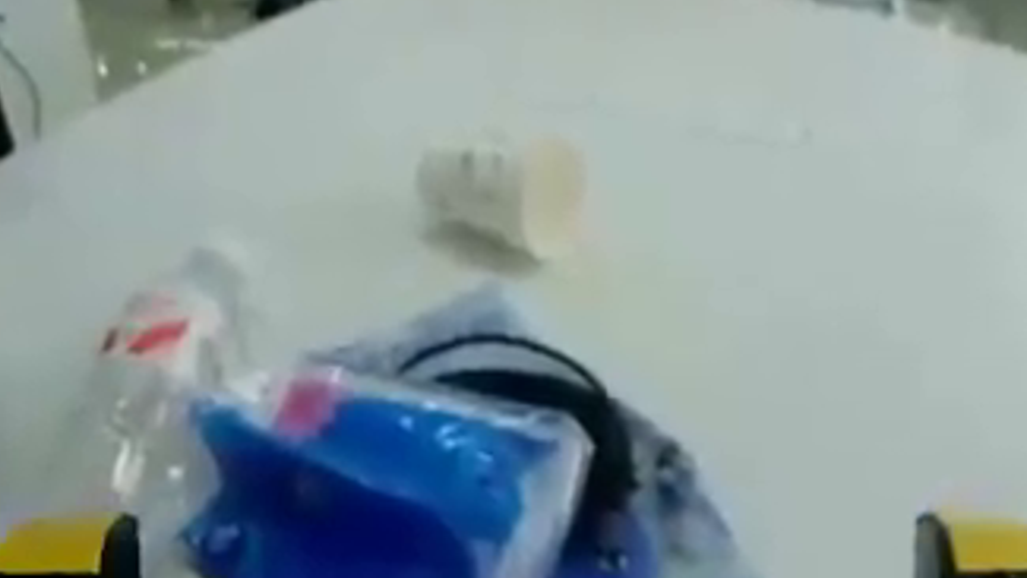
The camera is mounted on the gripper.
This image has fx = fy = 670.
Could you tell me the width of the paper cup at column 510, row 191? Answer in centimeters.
Maybe 5.5 cm.
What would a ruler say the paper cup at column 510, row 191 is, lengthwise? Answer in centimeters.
About 9.7 cm.
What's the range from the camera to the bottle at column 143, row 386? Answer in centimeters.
Somewhere near 23.7 cm.
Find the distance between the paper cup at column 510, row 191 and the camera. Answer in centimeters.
It's 36.3 cm away.
